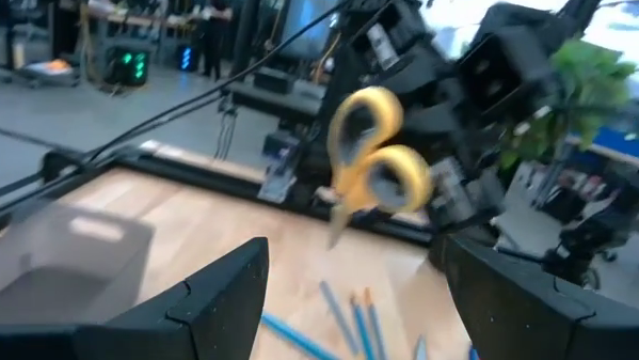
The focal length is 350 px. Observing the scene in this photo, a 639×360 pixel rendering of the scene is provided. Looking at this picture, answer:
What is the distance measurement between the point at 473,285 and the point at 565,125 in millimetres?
485

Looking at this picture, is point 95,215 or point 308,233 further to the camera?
point 308,233

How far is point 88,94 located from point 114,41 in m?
0.867

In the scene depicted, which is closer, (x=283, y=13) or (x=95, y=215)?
(x=95, y=215)

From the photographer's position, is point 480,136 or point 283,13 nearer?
point 480,136

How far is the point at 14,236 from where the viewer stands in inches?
13.90

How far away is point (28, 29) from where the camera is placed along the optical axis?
374.7cm

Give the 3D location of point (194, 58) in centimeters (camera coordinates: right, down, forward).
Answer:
(-191.9, -186.9, 533.0)

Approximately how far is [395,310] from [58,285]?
41.8 cm

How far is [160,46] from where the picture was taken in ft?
17.180

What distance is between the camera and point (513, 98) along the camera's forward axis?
0.230 meters

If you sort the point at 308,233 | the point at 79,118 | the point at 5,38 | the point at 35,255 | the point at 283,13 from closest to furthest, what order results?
the point at 35,255, the point at 308,233, the point at 283,13, the point at 79,118, the point at 5,38

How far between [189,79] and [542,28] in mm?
5659

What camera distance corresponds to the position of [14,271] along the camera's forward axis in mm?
361

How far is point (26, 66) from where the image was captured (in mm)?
3501

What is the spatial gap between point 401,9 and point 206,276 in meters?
0.258

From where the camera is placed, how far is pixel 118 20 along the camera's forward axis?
4.257m

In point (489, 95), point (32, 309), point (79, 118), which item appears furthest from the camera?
point (79, 118)

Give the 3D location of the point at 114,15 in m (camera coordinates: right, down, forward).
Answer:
(-2.460, -1.973, 4.153)

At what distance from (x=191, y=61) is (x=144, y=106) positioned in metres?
1.722

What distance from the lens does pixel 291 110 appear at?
3.354 feet

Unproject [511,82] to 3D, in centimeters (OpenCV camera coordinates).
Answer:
(12.9, -6.5, 23.0)

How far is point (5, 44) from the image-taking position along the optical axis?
3.418 meters
